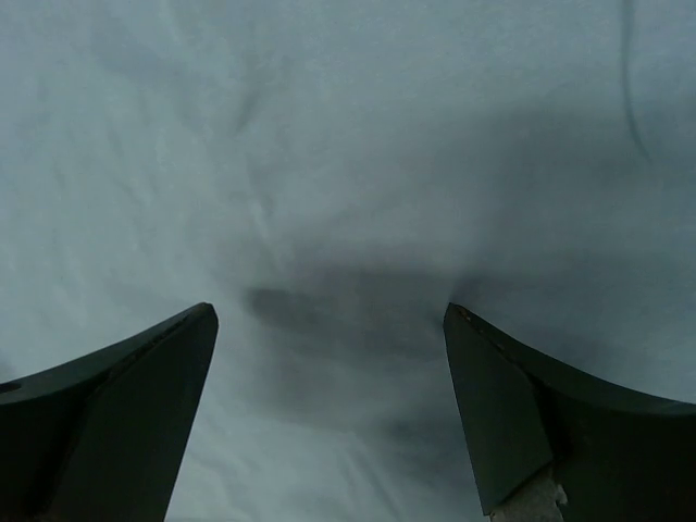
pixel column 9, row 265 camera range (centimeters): 20.6
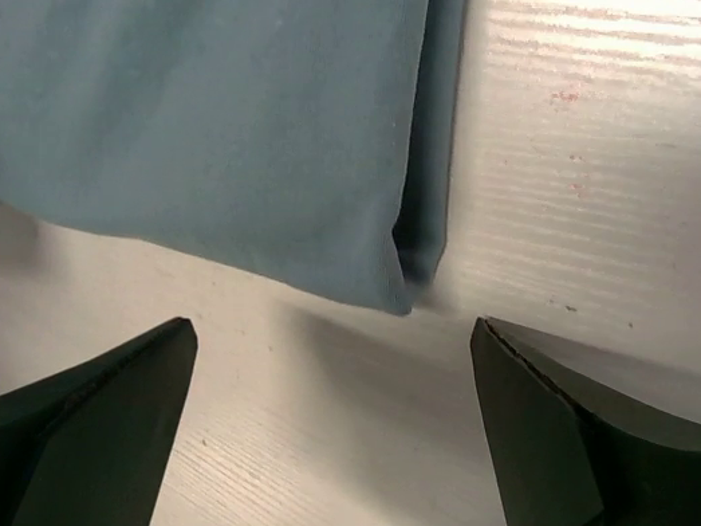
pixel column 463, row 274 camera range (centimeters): 14.8
